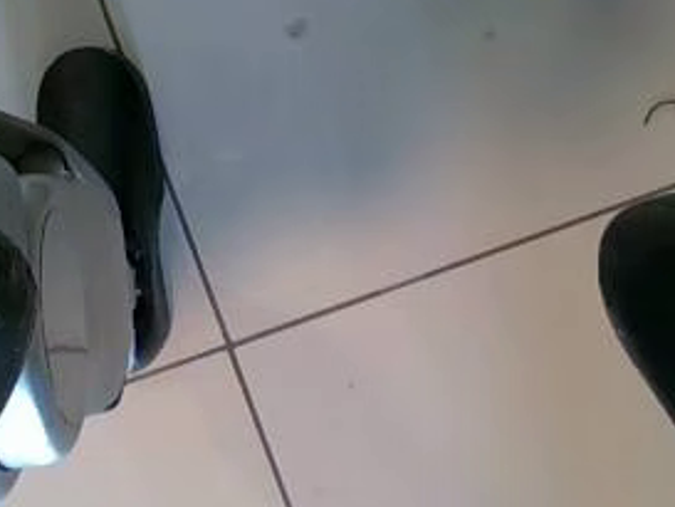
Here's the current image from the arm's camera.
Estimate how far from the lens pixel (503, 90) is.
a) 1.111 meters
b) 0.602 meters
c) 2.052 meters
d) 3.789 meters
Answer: b) 0.602 meters
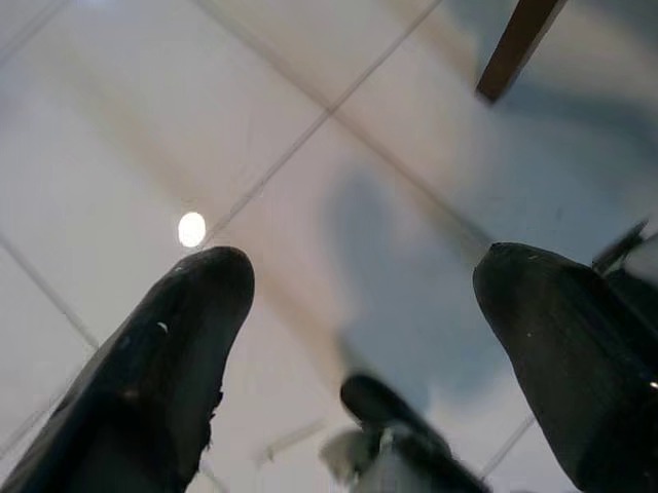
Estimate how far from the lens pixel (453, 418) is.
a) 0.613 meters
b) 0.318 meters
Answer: a) 0.613 meters
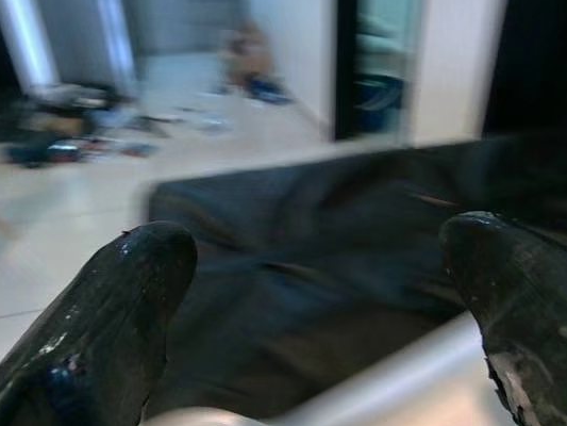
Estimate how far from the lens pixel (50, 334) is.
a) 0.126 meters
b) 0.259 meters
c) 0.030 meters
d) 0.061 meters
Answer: d) 0.061 meters
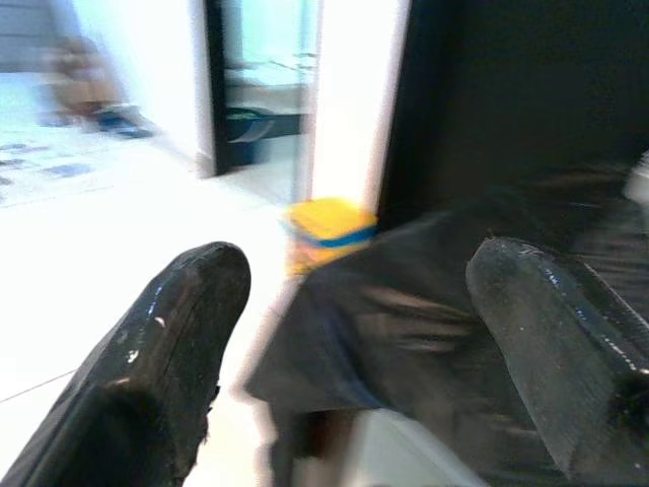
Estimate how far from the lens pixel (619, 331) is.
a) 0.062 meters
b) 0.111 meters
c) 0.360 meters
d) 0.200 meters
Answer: a) 0.062 meters
